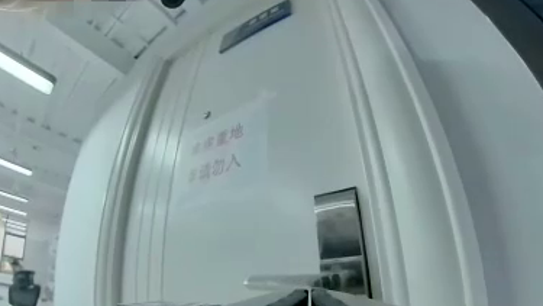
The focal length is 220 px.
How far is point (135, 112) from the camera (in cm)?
71.9
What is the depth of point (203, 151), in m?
0.493
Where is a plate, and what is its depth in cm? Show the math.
Position in the image: (339, 237)
Edges: (317, 241), (364, 241)
Size in the image = 364 - 317 = 47 px
Physical size ≈ 6.4 cm
Depth = focal length × physical size / size in the image = 220 × 6.4 / 47 = 30.0 cm
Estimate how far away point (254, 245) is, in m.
0.352
